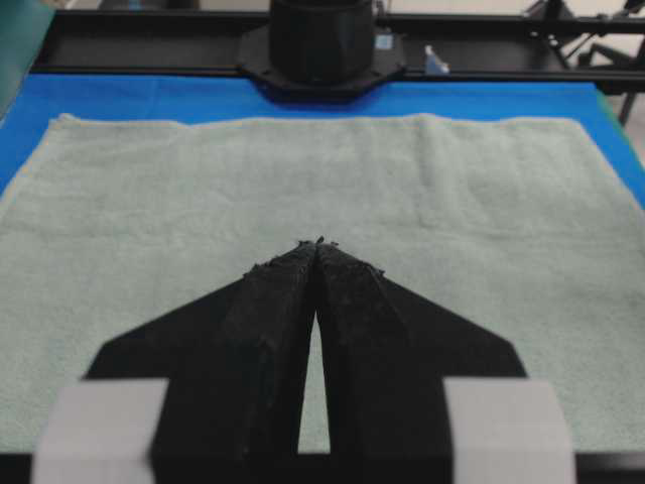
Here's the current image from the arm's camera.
- Quick sanity check: pixel [641, 344] more than 70 millimeters out from the camera? Yes or no?
- yes
- Given pixel [74, 273] and pixel [630, 386], return the one closer to the camera.
- pixel [630, 386]
- How far back from pixel [636, 429] is pixel [455, 246] along the optical axis?
- roughly 375 millimeters
- Is pixel [605, 368] at less than 41 millimeters from the camera? Yes or no?
- no
- I want to know how far pixel [601, 382] is from the camera.
- roughly 88 millimeters
